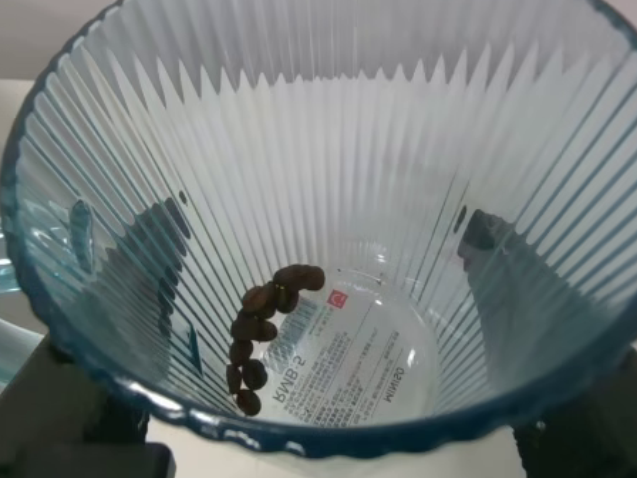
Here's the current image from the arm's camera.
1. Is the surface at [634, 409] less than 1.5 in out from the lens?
No
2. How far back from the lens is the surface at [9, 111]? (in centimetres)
About 25.6 cm
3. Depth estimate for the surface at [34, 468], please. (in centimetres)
About 5.9 cm
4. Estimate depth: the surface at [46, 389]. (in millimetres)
About 71 mm
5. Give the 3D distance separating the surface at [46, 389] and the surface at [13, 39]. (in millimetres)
About 315 mm
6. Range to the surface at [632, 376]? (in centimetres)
About 7.9 cm
